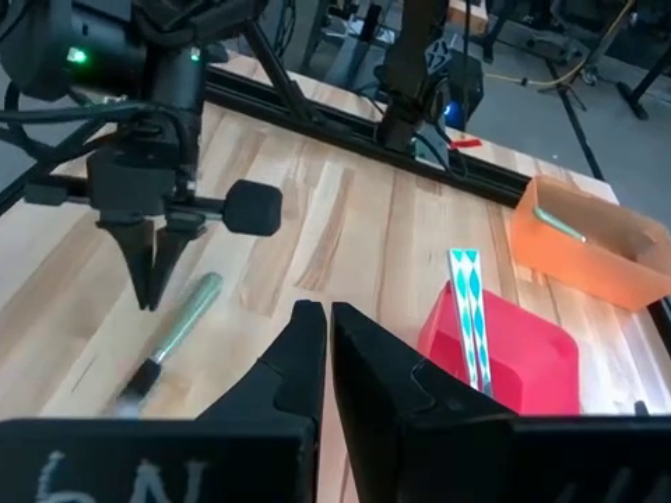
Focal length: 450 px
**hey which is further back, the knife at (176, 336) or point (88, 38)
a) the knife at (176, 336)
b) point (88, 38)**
a

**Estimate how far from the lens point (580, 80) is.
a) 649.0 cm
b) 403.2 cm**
b

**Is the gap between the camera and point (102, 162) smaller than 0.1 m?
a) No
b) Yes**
a

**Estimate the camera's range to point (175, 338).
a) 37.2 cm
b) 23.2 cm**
a

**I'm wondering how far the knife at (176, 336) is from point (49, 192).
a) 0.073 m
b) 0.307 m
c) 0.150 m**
c

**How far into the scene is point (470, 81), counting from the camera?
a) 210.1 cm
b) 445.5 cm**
a

